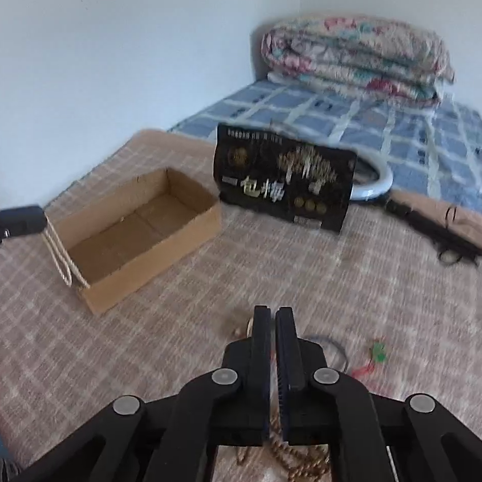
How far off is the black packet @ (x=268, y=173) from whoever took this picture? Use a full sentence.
From where the picture was taken, the black packet @ (x=268, y=173) is about 51cm away.
